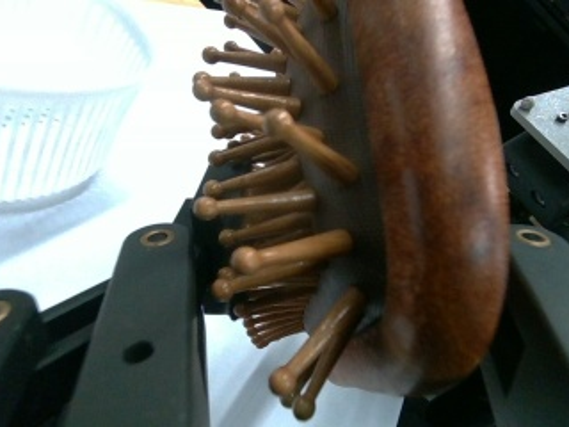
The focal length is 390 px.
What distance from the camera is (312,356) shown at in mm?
69

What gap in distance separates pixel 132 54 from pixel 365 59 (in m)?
0.237

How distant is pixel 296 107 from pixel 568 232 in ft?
0.589

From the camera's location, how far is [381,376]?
0.233 ft

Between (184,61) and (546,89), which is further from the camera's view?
(546,89)

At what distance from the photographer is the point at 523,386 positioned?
63 millimetres

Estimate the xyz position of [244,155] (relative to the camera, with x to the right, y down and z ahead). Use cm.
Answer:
(-1.1, -1.5, 10.3)

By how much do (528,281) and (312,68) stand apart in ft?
0.188

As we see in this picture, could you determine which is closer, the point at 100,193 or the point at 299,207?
the point at 299,207

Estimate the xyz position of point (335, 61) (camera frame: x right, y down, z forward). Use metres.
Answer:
(0.010, -0.030, 0.076)

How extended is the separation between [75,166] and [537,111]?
252mm

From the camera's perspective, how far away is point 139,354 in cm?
5.9

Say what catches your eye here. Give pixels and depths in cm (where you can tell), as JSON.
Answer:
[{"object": "hairbrush", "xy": [429, 178], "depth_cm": 5.3}, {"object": "bristles", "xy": [264, 191]}]

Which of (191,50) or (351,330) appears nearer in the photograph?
(351,330)

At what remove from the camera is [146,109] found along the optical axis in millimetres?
353

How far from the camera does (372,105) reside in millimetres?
59

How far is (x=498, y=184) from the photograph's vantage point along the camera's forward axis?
53mm

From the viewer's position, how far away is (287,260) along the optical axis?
0.072 m
